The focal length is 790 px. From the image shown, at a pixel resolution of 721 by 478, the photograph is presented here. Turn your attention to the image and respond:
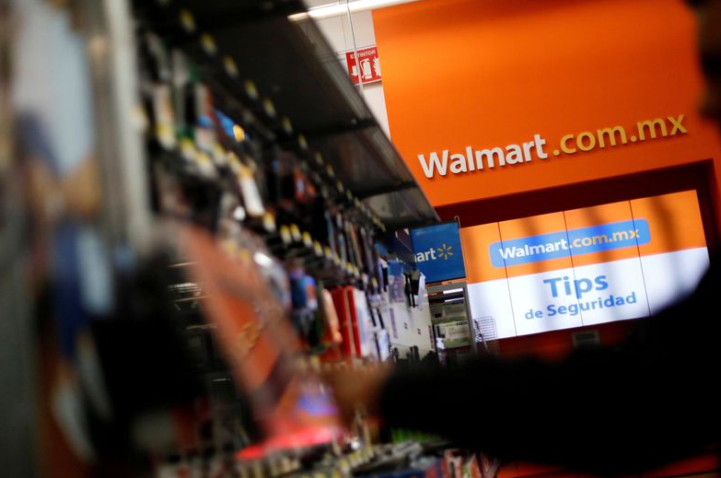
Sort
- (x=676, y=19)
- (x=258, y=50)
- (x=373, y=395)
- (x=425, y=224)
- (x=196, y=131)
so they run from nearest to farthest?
(x=373, y=395) < (x=196, y=131) < (x=258, y=50) < (x=425, y=224) < (x=676, y=19)

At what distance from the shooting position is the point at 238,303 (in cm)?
146

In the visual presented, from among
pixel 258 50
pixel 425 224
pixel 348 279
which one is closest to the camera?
pixel 258 50

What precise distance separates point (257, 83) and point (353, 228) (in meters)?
1.08

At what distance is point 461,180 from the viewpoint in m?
8.39

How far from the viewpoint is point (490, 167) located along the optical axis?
8.31 meters

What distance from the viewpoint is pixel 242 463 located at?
6.65 ft

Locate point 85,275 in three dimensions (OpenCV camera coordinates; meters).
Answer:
(-0.45, 0.06, 1.31)

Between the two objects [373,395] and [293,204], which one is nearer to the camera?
[373,395]

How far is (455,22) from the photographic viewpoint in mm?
8546

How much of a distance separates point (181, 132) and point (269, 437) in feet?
2.67

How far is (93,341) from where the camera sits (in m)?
1.30

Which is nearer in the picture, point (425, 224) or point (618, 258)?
point (425, 224)

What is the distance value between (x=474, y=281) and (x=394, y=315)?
4820mm

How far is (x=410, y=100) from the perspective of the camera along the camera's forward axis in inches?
336

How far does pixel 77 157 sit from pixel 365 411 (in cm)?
68

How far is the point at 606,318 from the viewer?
8.99 m

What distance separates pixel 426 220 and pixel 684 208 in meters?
4.24

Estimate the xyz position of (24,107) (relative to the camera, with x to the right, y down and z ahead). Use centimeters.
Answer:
(-60, -24, 142)

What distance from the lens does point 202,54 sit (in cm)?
231

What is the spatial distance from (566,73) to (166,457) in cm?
751

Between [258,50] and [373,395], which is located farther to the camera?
[258,50]

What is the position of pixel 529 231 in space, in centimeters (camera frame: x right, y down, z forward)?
(198, -9, 926)
